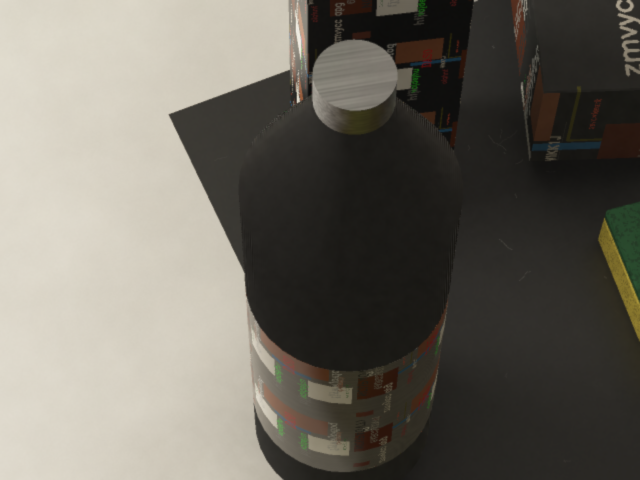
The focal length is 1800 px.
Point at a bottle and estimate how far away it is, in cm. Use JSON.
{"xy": [347, 272], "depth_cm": 68.0}
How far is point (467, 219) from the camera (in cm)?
96.4
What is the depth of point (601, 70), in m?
0.928
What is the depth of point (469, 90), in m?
1.004
